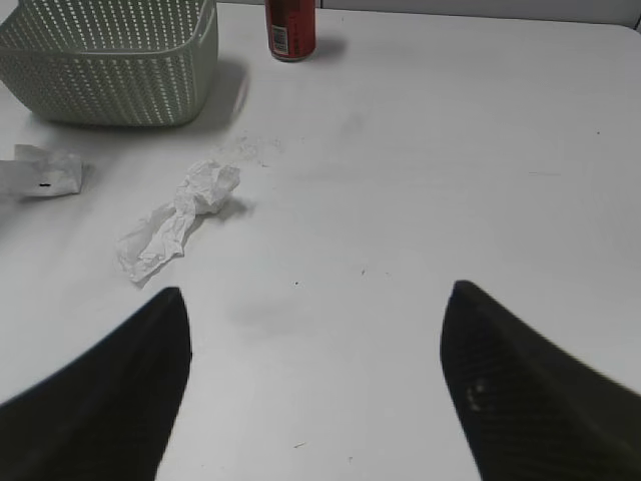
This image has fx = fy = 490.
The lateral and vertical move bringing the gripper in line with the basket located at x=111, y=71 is 17 centimetres left and 2 centimetres up.
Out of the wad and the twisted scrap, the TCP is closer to the twisted scrap.
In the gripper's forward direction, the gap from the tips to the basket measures 34 centimetres.
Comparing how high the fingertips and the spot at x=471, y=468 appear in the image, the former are higher.
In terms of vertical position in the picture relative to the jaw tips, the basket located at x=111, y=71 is further up.
